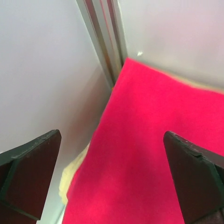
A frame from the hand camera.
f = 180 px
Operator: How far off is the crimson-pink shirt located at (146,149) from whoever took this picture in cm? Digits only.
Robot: 21.5
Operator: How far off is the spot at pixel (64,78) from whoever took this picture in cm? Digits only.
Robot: 19.7
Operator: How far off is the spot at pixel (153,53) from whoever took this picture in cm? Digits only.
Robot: 24.5
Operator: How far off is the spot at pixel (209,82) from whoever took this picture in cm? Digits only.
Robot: 24.8
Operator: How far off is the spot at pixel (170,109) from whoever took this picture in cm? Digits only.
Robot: 23.2
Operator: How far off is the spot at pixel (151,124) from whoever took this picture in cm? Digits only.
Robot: 22.9
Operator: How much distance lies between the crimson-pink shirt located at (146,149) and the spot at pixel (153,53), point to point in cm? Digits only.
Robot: 12.8
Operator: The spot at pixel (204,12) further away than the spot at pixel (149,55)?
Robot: No.
